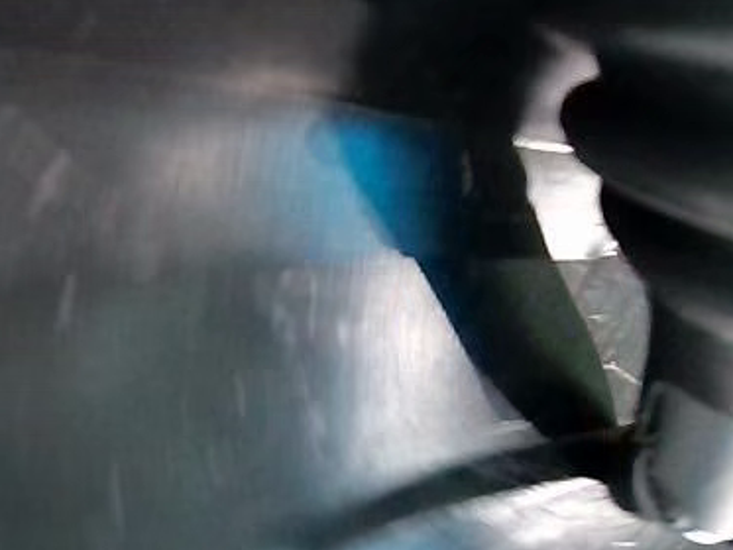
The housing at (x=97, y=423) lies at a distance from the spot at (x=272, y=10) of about 54 mm.
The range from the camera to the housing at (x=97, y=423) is 78 mm.
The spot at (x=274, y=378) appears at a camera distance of 85 mm.
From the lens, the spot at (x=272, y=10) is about 69 mm away.
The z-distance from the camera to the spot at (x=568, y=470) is 89 mm.
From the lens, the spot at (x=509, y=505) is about 90 mm away.
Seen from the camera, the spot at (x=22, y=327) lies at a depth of 77 mm.
